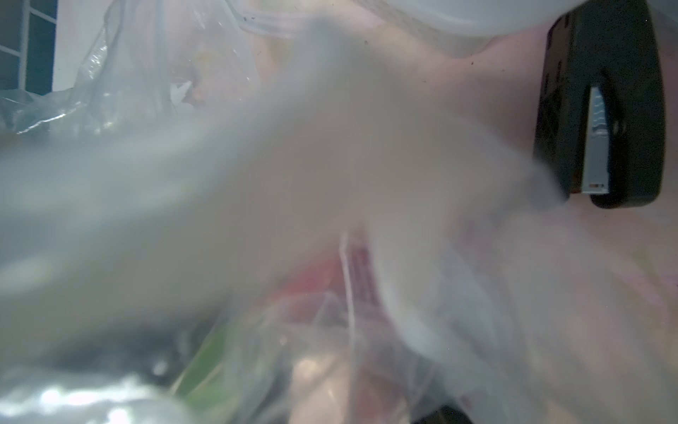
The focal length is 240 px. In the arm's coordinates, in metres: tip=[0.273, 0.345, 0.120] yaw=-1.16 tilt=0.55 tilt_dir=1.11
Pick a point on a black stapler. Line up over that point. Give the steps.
Black stapler: pixel (599, 137)
Spot straight below the gripper: (390, 282)
Gap right in the picture ≈ 0.110 m
Gap up in the picture ≈ 0.090 m
Picture right, in the arm's axes = (cos(yaw), sin(yaw)) = (cos(-1.16), sin(-1.16)) = (0.399, -0.917)
Picture up, in the arm's axes = (-sin(yaw), cos(yaw)) = (0.917, 0.399)
Move = gap right × picture right + gap up × picture up = 0.110 × (0.399, -0.917) + 0.090 × (0.917, 0.399) = (0.126, -0.065) m
New position = tip + move = (0.273, 0.345) + (0.126, -0.065) = (0.399, 0.280) m
Length of the move = √(0.126² + (-0.065)²) = 0.142 m
Lined up before moving (within 0.02 m)? 0.142 ≥ 0.02, so no
